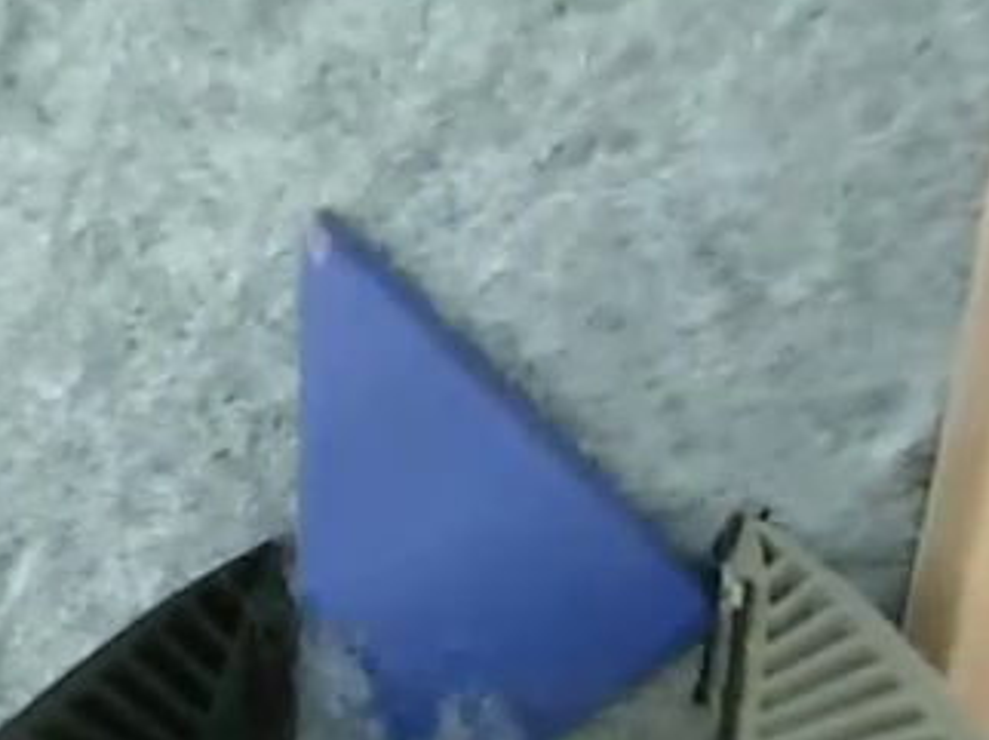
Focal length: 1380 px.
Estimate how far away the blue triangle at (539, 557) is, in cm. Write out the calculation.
Actual size ≈ 3.2 cm
Edges: (299, 557), (680, 557)
Apparent size = 680 - 299 = 381 px
Distance = focal length · actual size / apparent size = 1380 · 3.2 / 381 = 11.6 cm
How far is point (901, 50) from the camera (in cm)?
10.0
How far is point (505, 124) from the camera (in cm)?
10.1
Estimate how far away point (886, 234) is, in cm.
10.7
